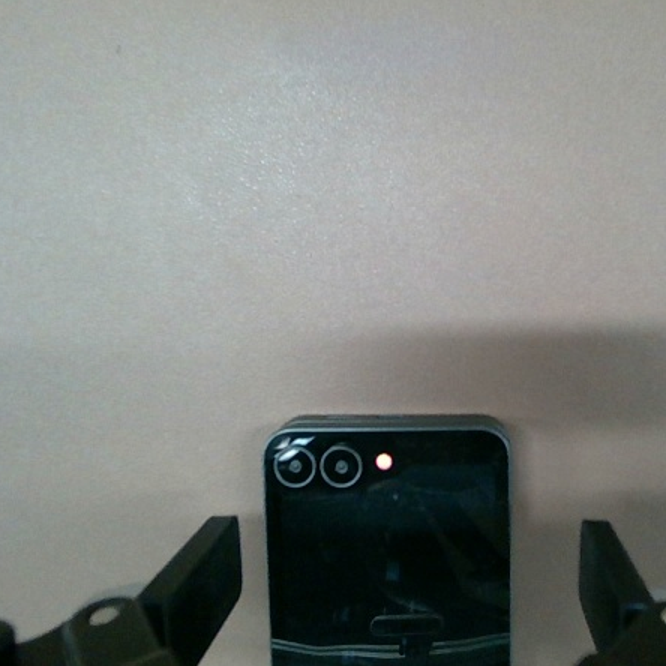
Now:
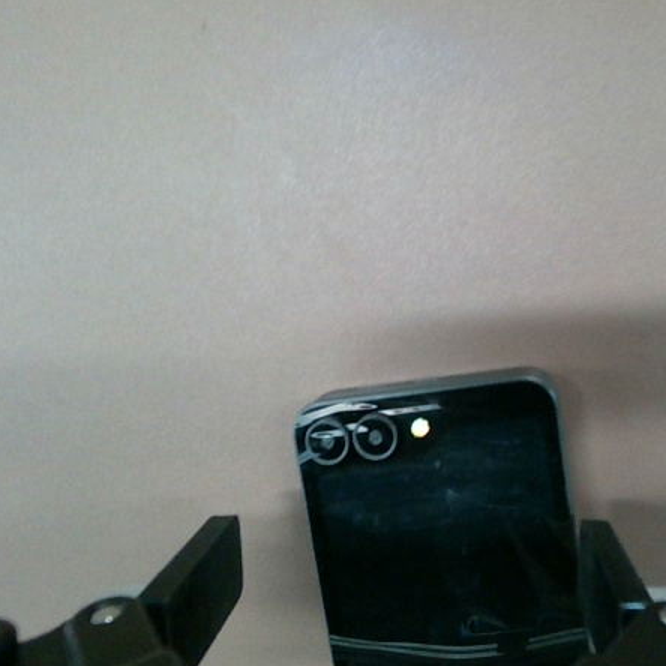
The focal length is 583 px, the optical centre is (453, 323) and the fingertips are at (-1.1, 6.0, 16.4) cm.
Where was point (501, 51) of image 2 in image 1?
[400, 104]
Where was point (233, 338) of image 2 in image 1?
[130, 348]
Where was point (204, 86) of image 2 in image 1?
[115, 106]
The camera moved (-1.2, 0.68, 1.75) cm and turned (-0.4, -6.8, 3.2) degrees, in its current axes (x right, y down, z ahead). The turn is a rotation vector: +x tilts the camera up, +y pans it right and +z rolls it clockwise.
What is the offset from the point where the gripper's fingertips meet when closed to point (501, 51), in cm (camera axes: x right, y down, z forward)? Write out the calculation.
Same point in image 1: (400, 104)
Lens distortion: small
Without the rotation = (400, 104) rotated by (0.4, 6.8, -3.2) degrees = (457, 102)
Parallax in y = 102 − 51 = 51 px
Pixels from centre = 102 − 323 = -221 px
Depth = (focal length × move down − pixels from centre × move ahead) ÷ parallax = (583 × 0.68 − (-221) × 1.75) ÷ 51 = (396.44 − (-386.75)) ÷ 51 = 783.19 ÷ 51 = 15.4 cm
Right of the camera = (x − centre x) × depth ÷ focal length = (501 − 453) × 15.4 ÷ 583 = 1.3 cm
Down from the camera = (y − centre y) × depth ÷ focal length = (51 − 323) × 15.4 ÷ 583 = -7.2 cm
From the fingertips = (right, down, depth) − fingertips = (1.3, -7.2, 15.4) − (-1.1, 6.0, 16.4) = (2.4, -13.2, -1.0) cm
Would closing now pinch that exact spot? no
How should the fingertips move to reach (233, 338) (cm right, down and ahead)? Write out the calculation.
Same point in image 1: (130, 348)
Lens distortion: small
Without the rotation = (130, 348) rotated by (0.4, 6.8, -3.2) degrees = (217, 358)
Parallax in y = 358 − 338 = 20 px
Pixels from centre = 358 − 323 = 35 px
Depth = (focal length × move down − pixels from centre × move ahead) ÷ parallax = (583 × 0.68 − 35 × 1.75) ÷ 20 = (396.44 − 61.25) ÷ 20 = 335.19 ÷ 20 = 16.8 cm
Right of the camera = (x − centre x) × depth ÷ focal length = (233 − 453) × 16.8 ÷ 583 = -6.3 cm
Down from the camera = (y − centre y) × depth ÷ focal length = (338 − 323) × 16.8 ÷ 583 = 0.4 cm
From the fingertips = (right, down, depth) − fingertips = (-6.3, 0.4, 16.8) − (-1.1, 6.0, 16.4) = (-5.2, -5.6, 0.4) cm
Would closing now pinch that exact spot? no
